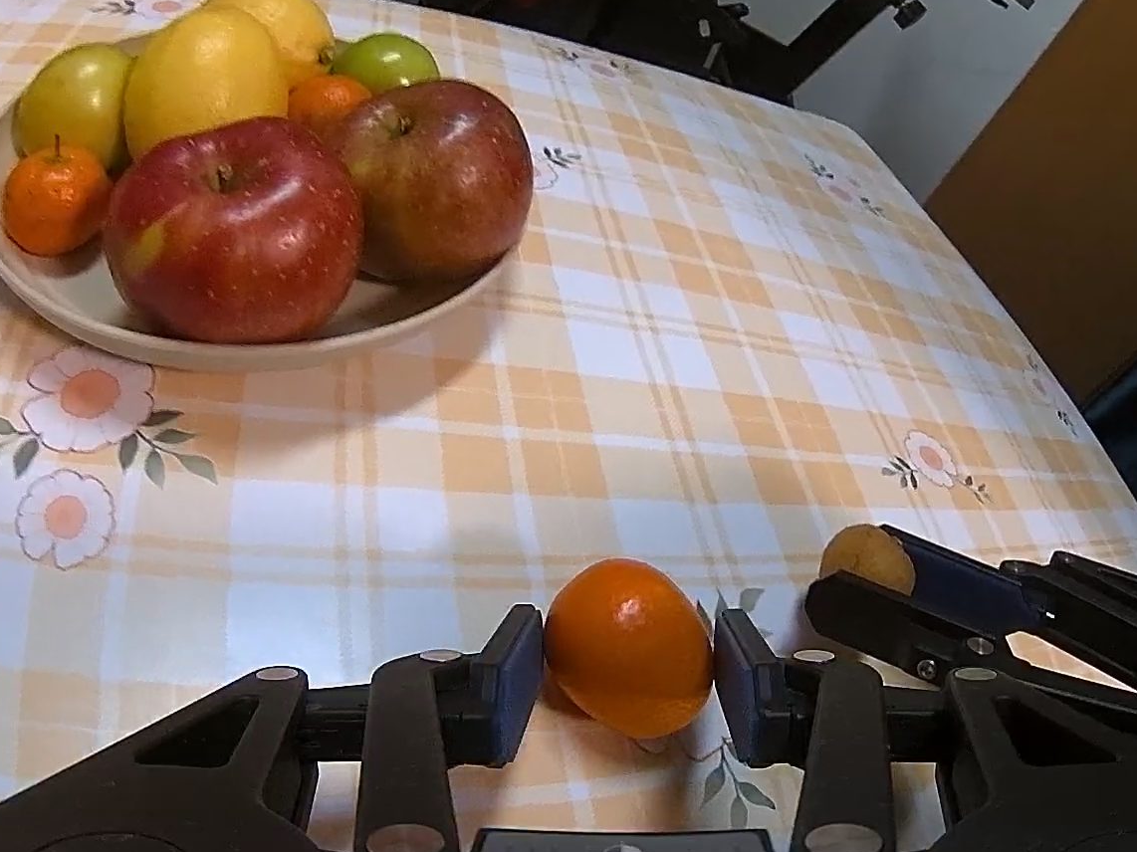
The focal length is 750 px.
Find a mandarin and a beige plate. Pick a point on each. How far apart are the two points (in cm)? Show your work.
Mandarin: pixel (625, 638), depth ~ 14.3 cm
Beige plate: pixel (83, 284), depth ~ 17.2 cm
Offset across the image ~ 18.0 cm
Depth offset = 17.2 - 14.3 = 2.9 cm
Total distance = sqrt(offset across the image**2 + depth offset**2) = sqrt(18.0**2 + 2.9**2) = 18.2 cm
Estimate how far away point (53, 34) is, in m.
0.236
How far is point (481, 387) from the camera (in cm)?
22.2
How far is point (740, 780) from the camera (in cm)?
17.7
